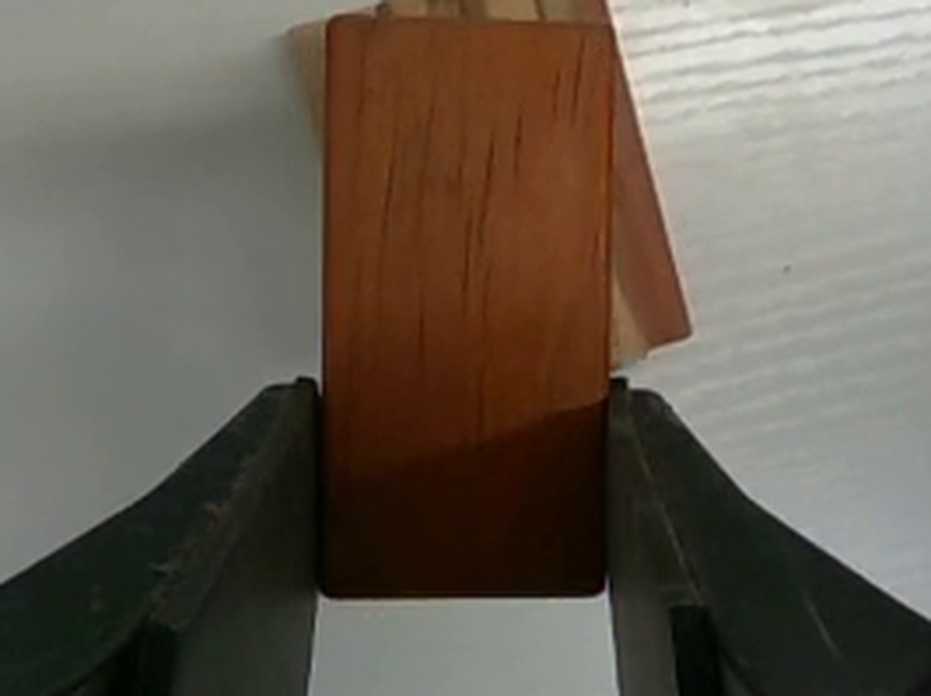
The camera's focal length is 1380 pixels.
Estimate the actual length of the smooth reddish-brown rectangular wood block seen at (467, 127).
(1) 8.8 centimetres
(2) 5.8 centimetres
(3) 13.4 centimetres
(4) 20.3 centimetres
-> (2) 5.8 centimetres
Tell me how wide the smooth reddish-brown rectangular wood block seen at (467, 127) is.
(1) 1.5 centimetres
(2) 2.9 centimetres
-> (2) 2.9 centimetres
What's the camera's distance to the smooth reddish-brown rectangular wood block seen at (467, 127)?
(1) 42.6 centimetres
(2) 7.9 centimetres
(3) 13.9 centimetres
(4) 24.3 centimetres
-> (3) 13.9 centimetres
